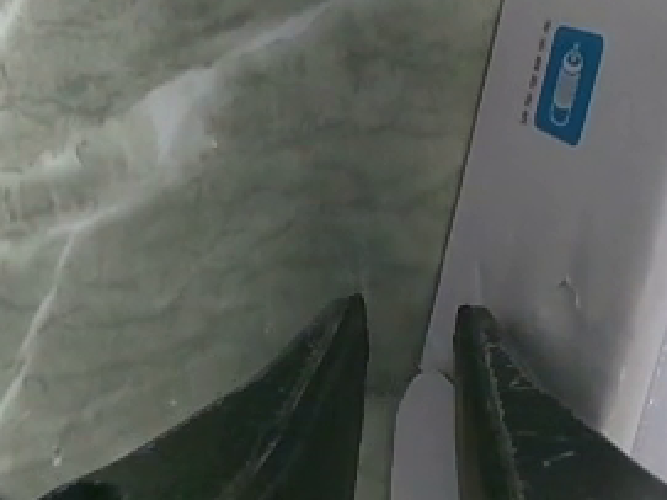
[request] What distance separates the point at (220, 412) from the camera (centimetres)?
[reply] The point at (220, 412) appears at a camera distance of 10.1 cm.
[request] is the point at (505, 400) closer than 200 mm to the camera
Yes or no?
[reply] Yes
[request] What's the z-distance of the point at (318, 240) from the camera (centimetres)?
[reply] From where the picture was taken, the point at (318, 240) is about 16.7 cm away.
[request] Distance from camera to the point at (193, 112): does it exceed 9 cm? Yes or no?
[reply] Yes
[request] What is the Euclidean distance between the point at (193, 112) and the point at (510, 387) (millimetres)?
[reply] The actual distance between the point at (193, 112) and the point at (510, 387) is close to 74 mm.
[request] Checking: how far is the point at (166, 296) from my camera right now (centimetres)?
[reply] From where the picture was taken, the point at (166, 296) is about 16.3 cm away.
